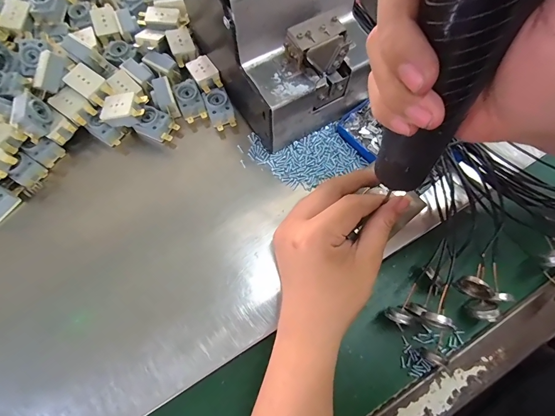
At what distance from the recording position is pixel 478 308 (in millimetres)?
294

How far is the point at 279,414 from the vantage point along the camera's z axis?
22.5cm

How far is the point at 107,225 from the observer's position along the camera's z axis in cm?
46.3

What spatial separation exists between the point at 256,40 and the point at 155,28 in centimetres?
18.2

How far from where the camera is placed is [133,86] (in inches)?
13.76

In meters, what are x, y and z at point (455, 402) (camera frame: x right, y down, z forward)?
(0.156, 0.171, 0.285)

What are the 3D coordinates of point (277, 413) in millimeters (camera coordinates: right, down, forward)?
(0, 143, 226)

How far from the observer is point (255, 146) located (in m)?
0.348

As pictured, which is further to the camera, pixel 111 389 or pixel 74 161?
pixel 74 161

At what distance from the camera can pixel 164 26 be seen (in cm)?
38.4

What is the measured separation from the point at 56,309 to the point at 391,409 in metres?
0.361

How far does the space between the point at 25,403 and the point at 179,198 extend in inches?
13.48

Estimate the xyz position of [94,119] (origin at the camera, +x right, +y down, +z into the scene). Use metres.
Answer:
(-0.190, -0.092, 0.337)

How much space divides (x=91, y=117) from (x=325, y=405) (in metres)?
0.344

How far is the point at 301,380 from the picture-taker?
0.228 meters

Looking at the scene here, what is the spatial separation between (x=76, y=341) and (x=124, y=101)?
264mm

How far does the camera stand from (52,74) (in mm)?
331

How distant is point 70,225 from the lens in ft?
1.384

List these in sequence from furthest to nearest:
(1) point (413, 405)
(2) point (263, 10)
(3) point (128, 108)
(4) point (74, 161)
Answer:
(4) point (74, 161) → (3) point (128, 108) → (1) point (413, 405) → (2) point (263, 10)

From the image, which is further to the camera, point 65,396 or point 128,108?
point 128,108

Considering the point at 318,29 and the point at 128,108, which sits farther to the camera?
the point at 128,108

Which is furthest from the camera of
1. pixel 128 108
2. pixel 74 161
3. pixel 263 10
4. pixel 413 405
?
pixel 74 161

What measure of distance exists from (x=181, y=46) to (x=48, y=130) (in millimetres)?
168
